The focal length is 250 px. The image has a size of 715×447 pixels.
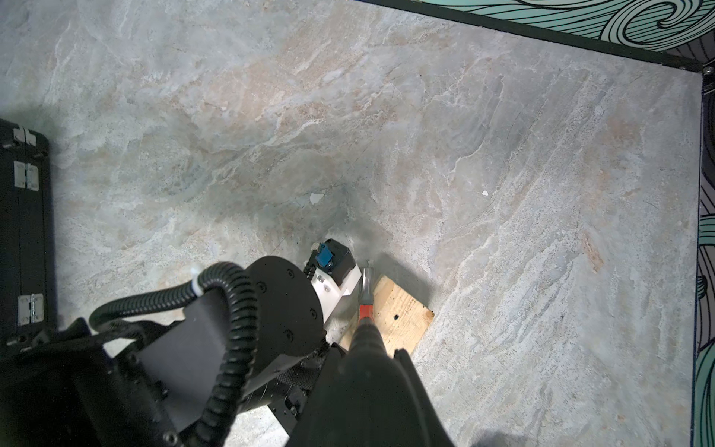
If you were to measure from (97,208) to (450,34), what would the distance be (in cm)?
58.6

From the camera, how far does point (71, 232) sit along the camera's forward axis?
13.97 inches

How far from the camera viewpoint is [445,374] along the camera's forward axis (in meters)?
0.34

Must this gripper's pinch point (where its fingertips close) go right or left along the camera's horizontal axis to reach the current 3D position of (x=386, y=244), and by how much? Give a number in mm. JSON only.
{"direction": "right", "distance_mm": 33}

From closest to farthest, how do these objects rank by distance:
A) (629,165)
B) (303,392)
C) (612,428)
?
(303,392) < (612,428) < (629,165)

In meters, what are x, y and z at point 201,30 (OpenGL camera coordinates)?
(-0.257, 0.281, -0.397)

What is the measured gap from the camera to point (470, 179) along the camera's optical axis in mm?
373

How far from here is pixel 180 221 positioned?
0.36 m

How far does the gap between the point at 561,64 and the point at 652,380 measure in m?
0.45

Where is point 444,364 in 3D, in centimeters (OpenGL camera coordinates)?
(10.9, -18.0, -34.0)

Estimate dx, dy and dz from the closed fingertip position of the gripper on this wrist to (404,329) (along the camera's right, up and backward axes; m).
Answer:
(0.049, -0.071, -0.209)

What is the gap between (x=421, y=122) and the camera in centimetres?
38.2

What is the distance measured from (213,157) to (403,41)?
33.7cm

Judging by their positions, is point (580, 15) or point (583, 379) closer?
point (583, 379)

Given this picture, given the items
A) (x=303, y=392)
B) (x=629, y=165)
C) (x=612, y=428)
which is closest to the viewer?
(x=303, y=392)

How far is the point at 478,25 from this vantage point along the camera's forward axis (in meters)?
0.42

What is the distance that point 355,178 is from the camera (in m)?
0.37

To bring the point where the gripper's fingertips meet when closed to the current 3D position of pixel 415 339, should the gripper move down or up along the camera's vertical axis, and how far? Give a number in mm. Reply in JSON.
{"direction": "down", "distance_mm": 83}

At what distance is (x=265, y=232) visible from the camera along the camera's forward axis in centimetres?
35.7

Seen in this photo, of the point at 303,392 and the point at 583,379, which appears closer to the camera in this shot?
the point at 303,392

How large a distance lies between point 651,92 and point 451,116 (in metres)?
0.32

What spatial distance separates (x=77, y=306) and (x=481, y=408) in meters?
0.56

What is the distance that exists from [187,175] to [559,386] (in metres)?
0.59

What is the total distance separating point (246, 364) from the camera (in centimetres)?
9.9

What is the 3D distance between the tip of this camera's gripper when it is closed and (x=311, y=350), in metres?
0.06

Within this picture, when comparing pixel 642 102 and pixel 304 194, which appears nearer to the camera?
pixel 304 194

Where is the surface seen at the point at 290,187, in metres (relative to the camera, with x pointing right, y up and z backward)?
(-0.106, 0.046, -0.366)
